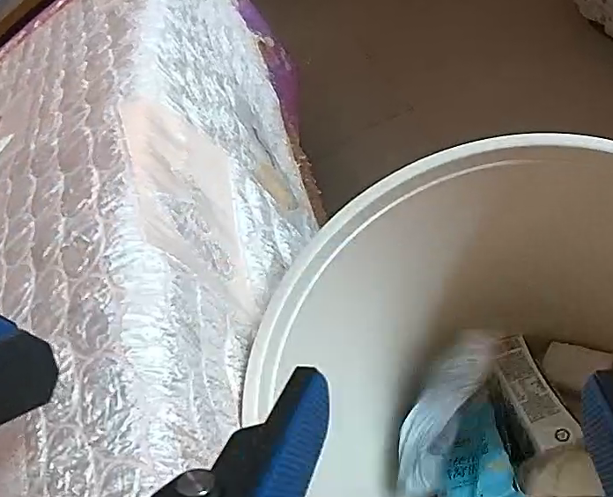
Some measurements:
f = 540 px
[request] Please report the distance between the lens and the spot at (482, 352).
[reply] 39.3 cm.
[request] Given the spot at (555, 111) and the spot at (166, 188), return the one farther from the camera.
[reply] The spot at (555, 111).
[request] In this picture, how far from the camera is the spot at (14, 113)?
[reply] 46.0 cm.
[request] I'm trying to figure out if the spot at (82, 203) or the spot at (173, 81) is closer to the camera. Which?
[reply] The spot at (82, 203).
[request] Depth estimate for the spot at (350, 189), please.
[reply] 84.2 cm.
